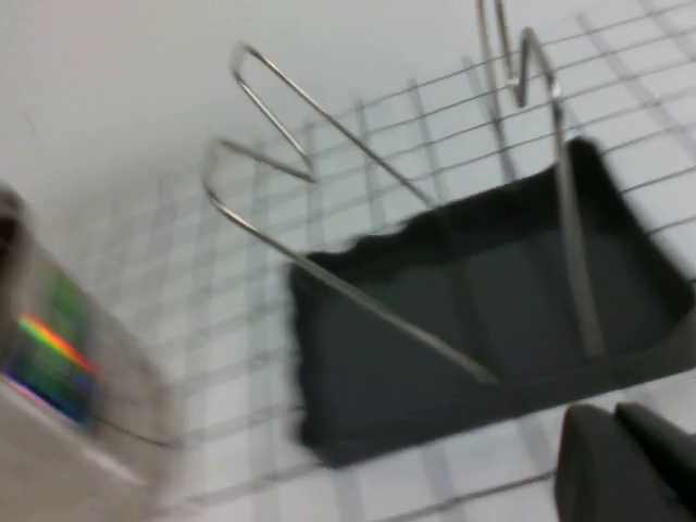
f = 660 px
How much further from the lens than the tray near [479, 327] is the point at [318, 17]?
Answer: Approximately 19.8 cm.
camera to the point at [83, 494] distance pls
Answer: Approximately 35.3 cm.
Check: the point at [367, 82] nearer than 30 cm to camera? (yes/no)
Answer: No.
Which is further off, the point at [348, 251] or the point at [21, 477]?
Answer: The point at [348, 251].
